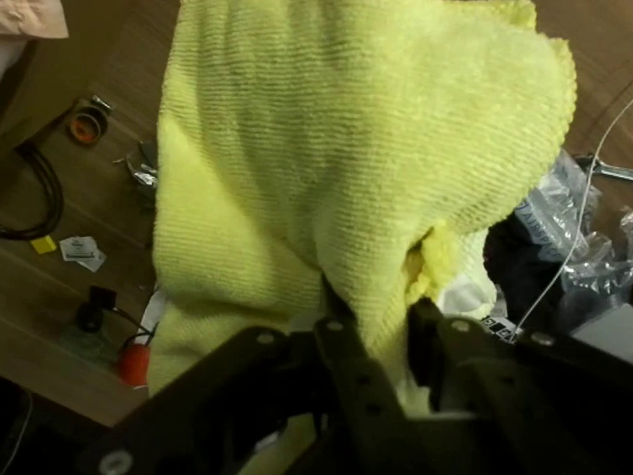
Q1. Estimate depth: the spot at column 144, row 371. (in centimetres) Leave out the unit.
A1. 90.8

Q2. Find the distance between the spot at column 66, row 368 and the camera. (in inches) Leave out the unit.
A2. 38.0

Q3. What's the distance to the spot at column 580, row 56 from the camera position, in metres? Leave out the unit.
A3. 0.677

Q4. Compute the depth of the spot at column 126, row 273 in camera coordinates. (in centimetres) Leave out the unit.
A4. 84.9

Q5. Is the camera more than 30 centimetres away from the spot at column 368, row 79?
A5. no

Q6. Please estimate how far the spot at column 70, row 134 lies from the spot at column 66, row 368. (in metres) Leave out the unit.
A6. 0.520

